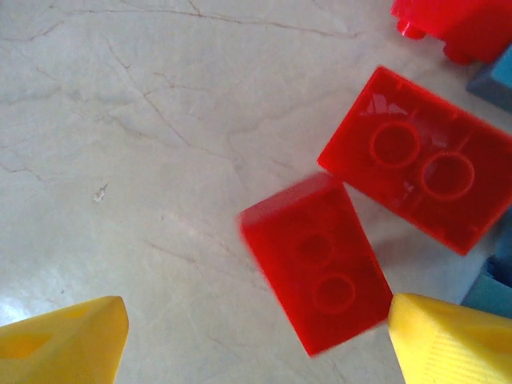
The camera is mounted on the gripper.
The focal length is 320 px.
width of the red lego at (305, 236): 3 cm.
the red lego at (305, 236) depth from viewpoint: 10 cm.
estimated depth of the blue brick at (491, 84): 9 cm.
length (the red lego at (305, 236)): 5 cm.
